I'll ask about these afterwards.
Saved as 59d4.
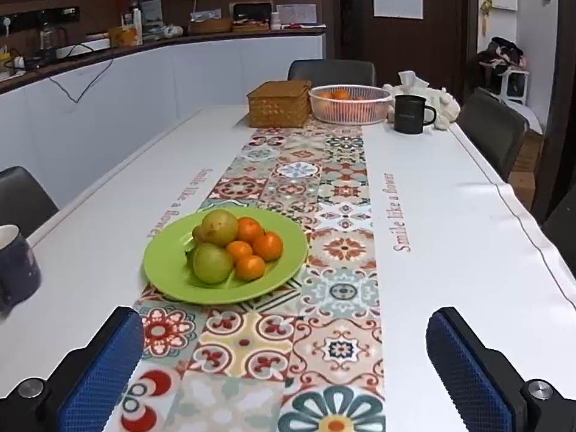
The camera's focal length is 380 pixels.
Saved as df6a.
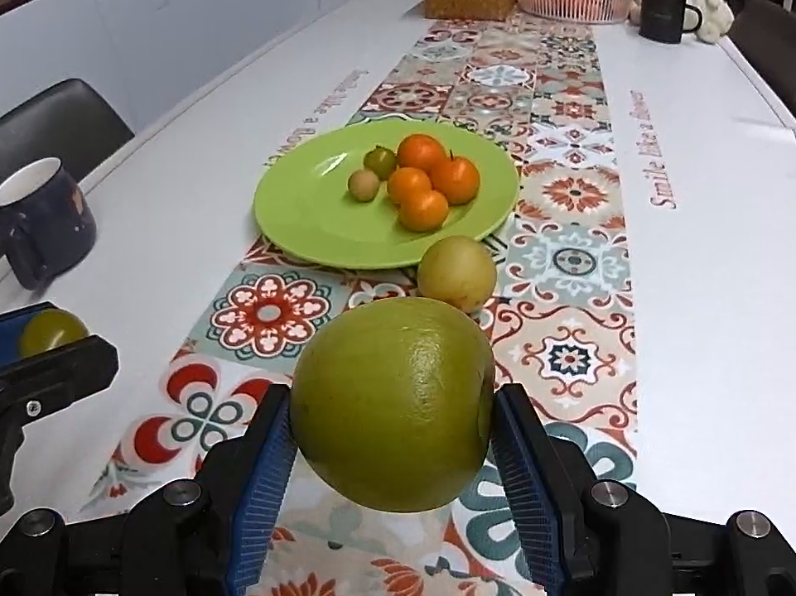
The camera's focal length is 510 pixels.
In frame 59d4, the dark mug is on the left.
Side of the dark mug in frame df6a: left.
